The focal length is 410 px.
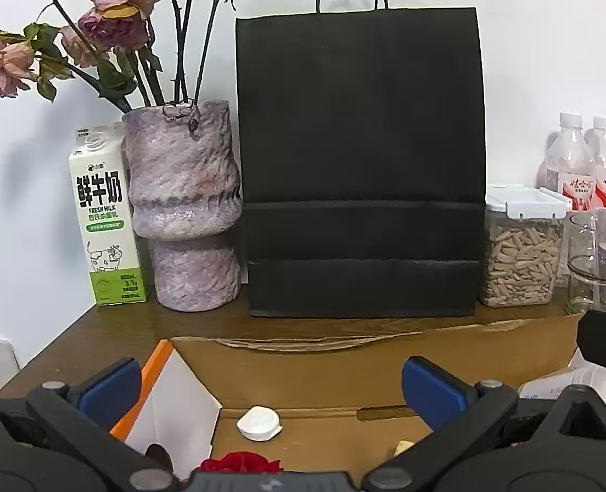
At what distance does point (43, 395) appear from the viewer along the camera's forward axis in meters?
0.078

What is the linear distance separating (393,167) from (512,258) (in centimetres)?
17.1

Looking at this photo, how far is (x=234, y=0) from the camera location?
0.460m

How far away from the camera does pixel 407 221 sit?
1.359 ft

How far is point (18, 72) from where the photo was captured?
0.312 metres

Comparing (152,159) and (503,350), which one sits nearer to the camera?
(503,350)

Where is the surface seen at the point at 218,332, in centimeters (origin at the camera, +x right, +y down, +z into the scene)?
(-9.1, 9.3, 43.0)

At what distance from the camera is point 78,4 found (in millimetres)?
467

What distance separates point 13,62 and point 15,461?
1.347ft

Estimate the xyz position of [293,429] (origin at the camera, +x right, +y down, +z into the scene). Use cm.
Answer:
(-0.5, 13.2, 27.5)

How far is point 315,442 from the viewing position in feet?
0.860

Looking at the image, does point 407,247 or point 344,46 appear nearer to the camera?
point 344,46

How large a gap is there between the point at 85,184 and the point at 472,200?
44.6 cm

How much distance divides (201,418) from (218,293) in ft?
0.753

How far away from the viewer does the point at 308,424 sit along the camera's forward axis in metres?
0.280

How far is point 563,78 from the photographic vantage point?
0.441 metres

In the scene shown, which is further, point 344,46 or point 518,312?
point 518,312

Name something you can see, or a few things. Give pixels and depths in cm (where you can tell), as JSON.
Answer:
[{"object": "white cap", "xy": [258, 422], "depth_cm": 26.8}, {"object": "orange cardboard box", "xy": [330, 369], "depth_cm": 27.8}, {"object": "small beige block", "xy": [401, 448]}, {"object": "black paper bag", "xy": [358, 167], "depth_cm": 40.8}, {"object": "milk carton", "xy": [107, 221], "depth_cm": 46.8}]
